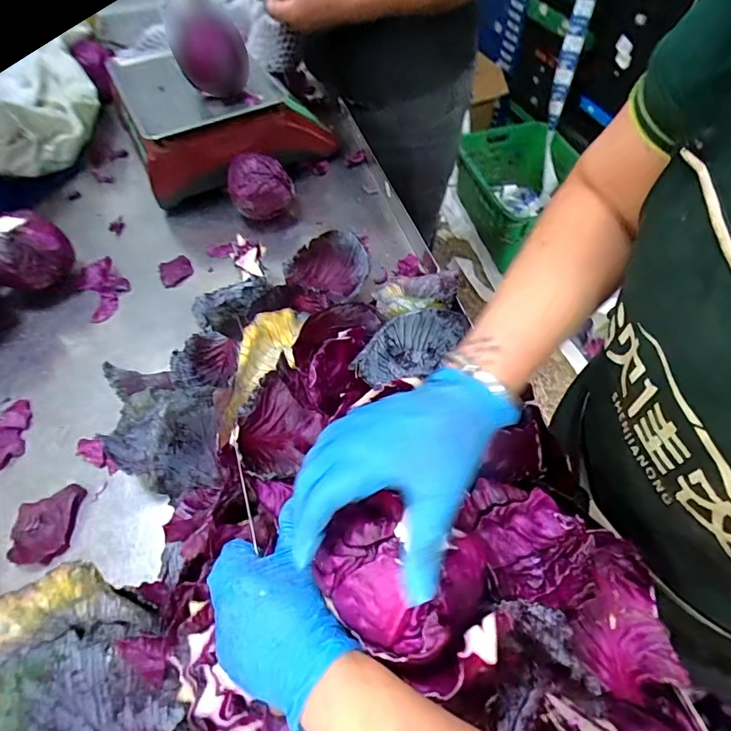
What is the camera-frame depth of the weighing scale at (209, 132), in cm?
81.3
